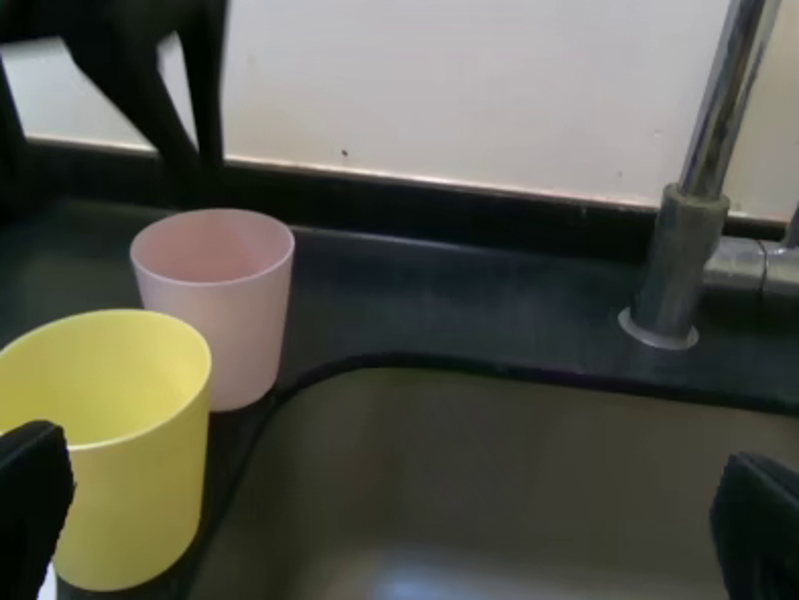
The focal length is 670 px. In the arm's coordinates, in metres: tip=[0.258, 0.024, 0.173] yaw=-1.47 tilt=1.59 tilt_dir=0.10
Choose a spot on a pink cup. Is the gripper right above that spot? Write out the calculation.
Pink cup: pixel (216, 300)
Spot straight below the gripper: below the picture
Offset right in the picture ≈ -0.078 m
Offset up in the picture ≈ 0.179 m
Picture right, in the arm's axes = (cos(yaw), sin(yaw)) = (cos(-1.47), sin(-1.47)) = (0.101, -0.995)
Picture up, in the arm's axes = (-sin(yaw), cos(yaw)) = (0.995, 0.101)
Move = offset right × picture right + offset up × picture up = -0.078 × (0.101, -0.995) + 0.179 × (0.995, 0.101) = (0.170, 0.096) m
Goal = tip + move = (0.258, 0.024) + (0.170, 0.096) = (0.428, 0.120) m
Distance to move = √(0.170² + 0.096²) = 0.195 m
Lined up (within 0.02 m)? 0.195 ≥ 0.02, so no
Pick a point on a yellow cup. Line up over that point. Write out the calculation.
Yellow cup: pixel (102, 417)
Spot straight below the gripper: below the picture
Offset right in the picture ≈ -0.120 m
Offset up in the picture ≈ 0.140 m
Picture right, in the arm's axes = (cos(yaw), sin(yaw)) = (cos(-1.47), sin(-1.47)) = (0.101, -0.995)
Picture up, in the arm's axes = (-sin(yaw), cos(yaw)) = (0.995, 0.101)
Move = offset right × picture right + offset up × picture up = -0.120 × (0.101, -0.995) + 0.140 × (0.995, 0.101) = (0.127, 0.134) m
Goal = tip + move = (0.258, 0.024) + (0.127, 0.134) = (0.385, 0.158) m
Distance to move = √(0.127² + 0.134²) = 0.185 m
Already lined up (within 0.02 m)? 0.185 ≥ 0.02, so no
